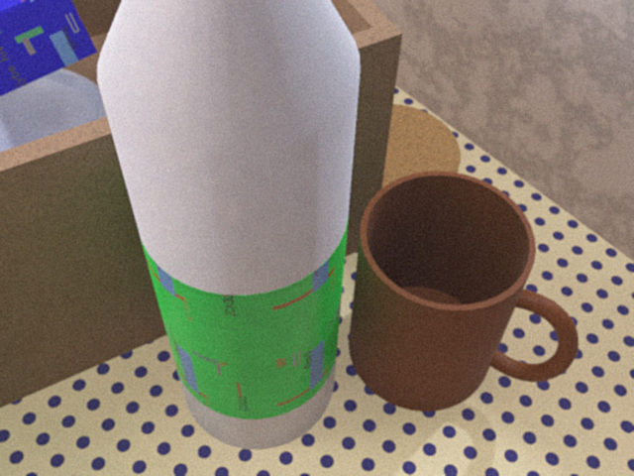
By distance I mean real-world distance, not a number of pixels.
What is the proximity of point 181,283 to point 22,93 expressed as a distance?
1.015 ft

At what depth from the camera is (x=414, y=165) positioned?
1.762 feet

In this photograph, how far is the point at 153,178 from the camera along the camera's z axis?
0.807 feet

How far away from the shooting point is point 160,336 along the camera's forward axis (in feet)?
1.48

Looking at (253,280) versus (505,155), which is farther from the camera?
(505,155)

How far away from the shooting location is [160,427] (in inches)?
16.46

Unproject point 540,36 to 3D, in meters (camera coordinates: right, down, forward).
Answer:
(0.193, -0.174, 0.648)

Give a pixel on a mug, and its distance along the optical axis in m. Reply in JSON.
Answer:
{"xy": [446, 264], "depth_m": 0.449}

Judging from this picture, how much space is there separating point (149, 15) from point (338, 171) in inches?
3.29

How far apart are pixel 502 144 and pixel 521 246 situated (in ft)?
1.31

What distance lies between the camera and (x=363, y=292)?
1.243ft

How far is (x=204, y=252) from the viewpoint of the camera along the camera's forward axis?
26.8 centimetres

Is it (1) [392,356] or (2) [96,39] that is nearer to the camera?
(1) [392,356]

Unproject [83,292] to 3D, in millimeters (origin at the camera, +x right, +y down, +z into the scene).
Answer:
(-120, 28, 386)

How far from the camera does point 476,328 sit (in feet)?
1.17

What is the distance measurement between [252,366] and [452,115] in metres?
0.53

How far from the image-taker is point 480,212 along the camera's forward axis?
0.40 meters

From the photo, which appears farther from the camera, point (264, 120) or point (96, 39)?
point (96, 39)
